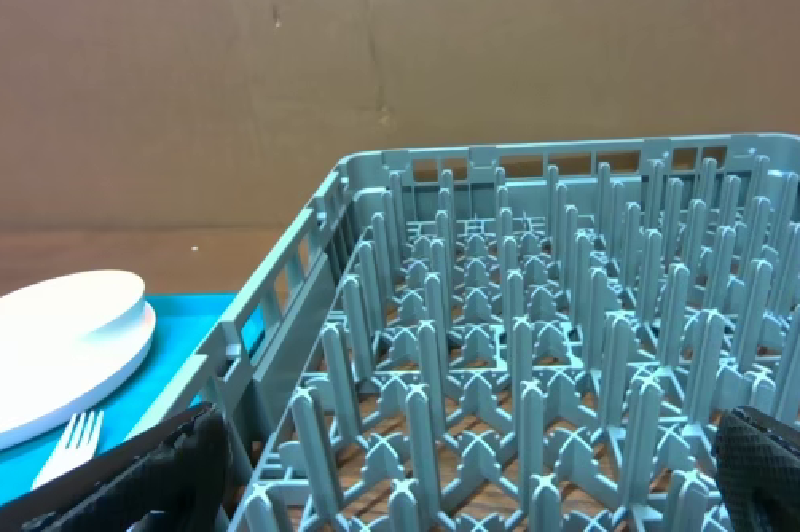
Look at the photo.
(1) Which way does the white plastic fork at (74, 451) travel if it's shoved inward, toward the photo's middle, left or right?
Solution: right
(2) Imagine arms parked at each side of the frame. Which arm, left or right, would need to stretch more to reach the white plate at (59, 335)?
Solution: right
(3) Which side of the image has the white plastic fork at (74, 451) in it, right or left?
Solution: left
